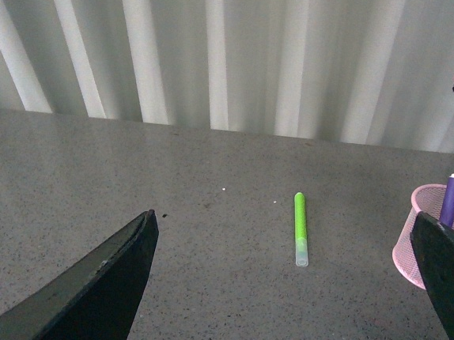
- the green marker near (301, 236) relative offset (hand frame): 57 millimeters to the right, 236 millimeters down, 238 millimeters forward.
